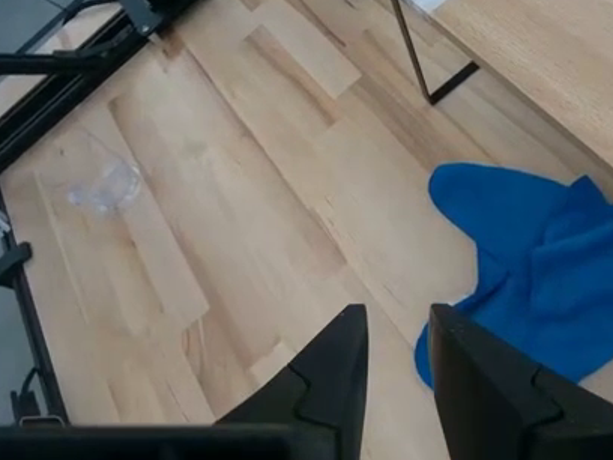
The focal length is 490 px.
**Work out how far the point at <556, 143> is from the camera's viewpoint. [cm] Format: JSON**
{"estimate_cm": 41}

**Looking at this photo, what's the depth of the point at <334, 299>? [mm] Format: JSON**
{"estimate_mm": 443}

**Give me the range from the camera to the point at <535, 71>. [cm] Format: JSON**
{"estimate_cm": 28}

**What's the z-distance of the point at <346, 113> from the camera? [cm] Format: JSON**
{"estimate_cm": 52}

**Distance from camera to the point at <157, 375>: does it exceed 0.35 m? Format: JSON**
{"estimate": true}

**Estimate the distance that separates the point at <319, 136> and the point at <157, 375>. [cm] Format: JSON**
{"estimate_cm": 29}

